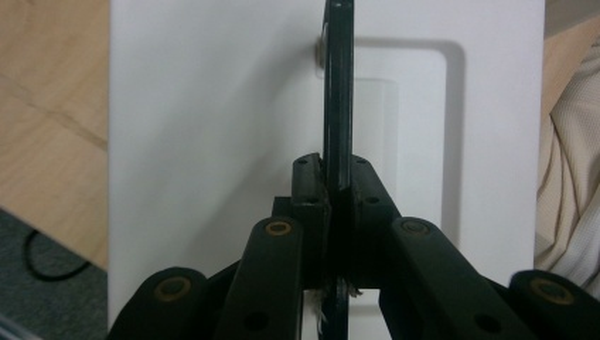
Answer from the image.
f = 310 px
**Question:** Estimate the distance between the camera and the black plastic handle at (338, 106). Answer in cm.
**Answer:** roughly 8.5 cm

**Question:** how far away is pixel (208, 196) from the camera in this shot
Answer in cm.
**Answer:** roughly 16.5 cm

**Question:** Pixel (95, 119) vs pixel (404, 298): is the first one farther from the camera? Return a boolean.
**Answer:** true

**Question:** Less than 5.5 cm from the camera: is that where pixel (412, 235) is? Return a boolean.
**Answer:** false

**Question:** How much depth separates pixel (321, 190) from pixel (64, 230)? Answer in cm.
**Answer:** roughly 15.1 cm

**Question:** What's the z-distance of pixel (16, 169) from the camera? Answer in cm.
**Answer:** roughly 23.4 cm

